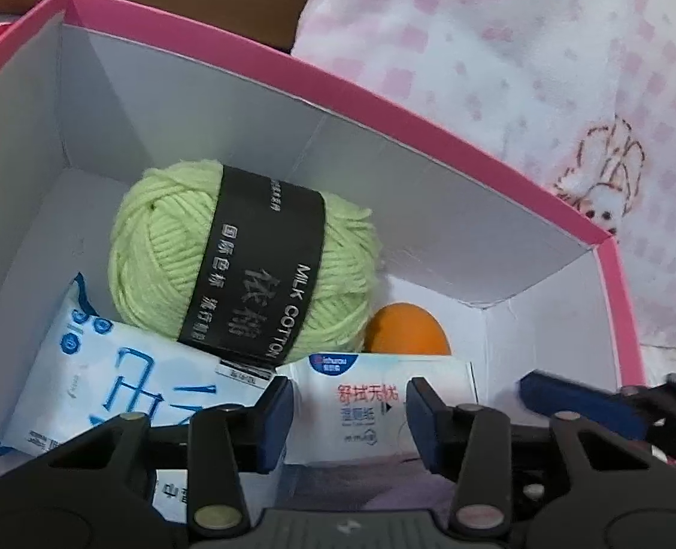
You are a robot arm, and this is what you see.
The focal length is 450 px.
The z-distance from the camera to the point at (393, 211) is 8.5 in.
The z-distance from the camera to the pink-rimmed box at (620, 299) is 7.6 in.
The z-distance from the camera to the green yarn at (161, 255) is 5.7 in.
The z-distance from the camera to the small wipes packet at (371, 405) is 6.5 in.
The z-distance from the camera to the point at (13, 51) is 4.2 in.
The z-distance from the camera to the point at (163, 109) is 6.7 in.
